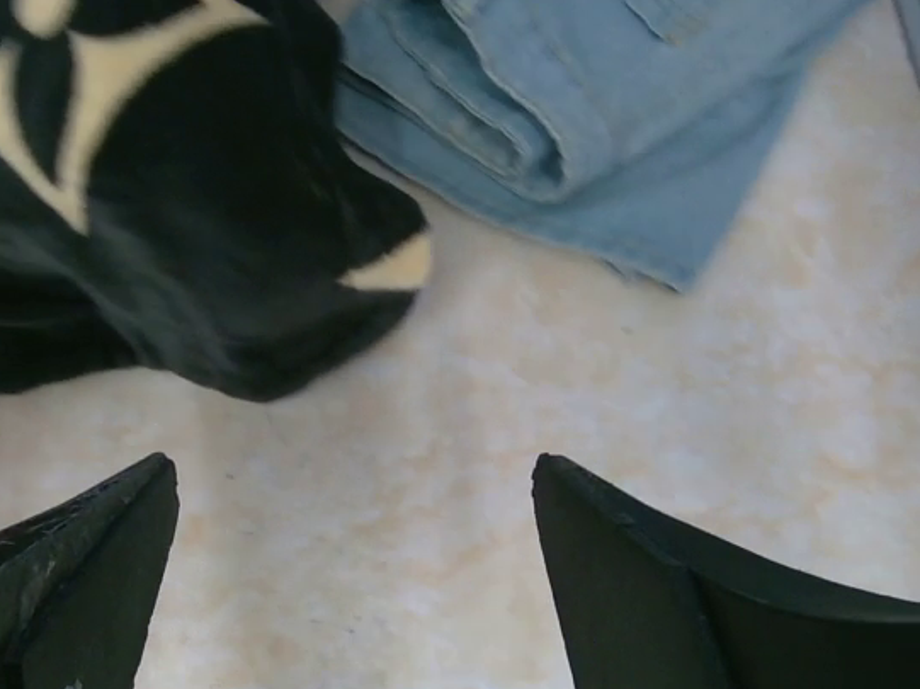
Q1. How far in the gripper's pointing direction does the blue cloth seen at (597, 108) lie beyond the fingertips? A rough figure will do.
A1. Roughly 25cm

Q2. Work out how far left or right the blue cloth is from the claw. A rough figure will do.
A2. 12cm to the right

